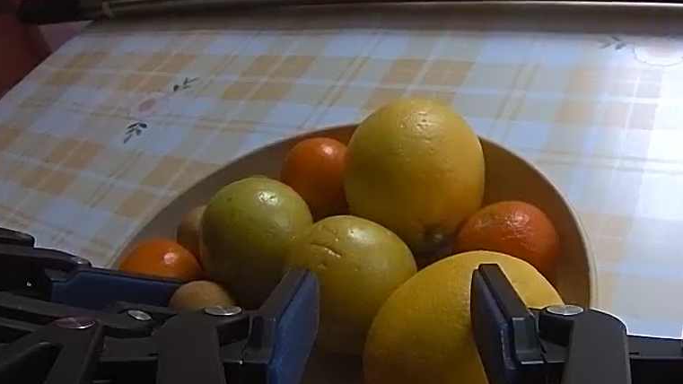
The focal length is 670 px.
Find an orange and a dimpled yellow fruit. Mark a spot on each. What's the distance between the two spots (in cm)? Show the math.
Orange: pixel (507, 226), depth ≈ 22.1 cm
Dimpled yellow fruit: pixel (413, 158), depth ≈ 23.5 cm
Difference in the image plane ≈ 3.8 cm
Depth difference = 23.5 - 22.1 = 1.4 cm
Distance = √(difference in the image plane² + depth difference²) = √(3.8² + 1.4²) = 4.0 cm
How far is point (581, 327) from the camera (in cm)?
9.6
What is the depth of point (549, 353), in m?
0.10
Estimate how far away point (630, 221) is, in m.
0.25
